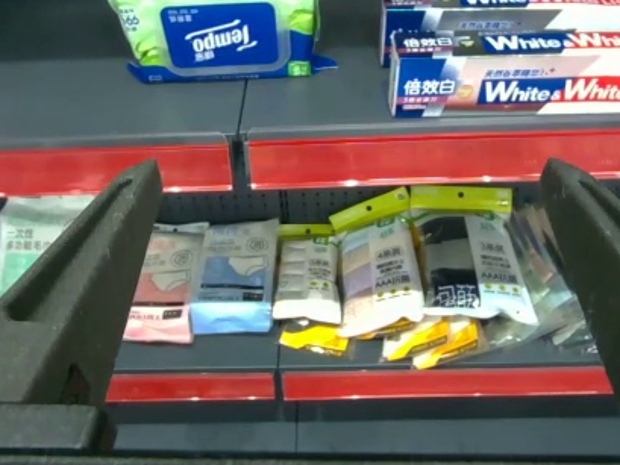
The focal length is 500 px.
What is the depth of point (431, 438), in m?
0.847
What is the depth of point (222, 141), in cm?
38.7
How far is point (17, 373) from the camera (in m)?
0.070
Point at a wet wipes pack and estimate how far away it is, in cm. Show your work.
Location: (217, 12)
Endpoints: (119, 16), (318, 9)
Apparent size = √((318 - 119)² + (16 - 9)²) = 199 px
Physical size ≈ 16.3 cm
Depth = focal length × physical size / apparent size = 500 × 16.3 / 199 = 41.0 cm
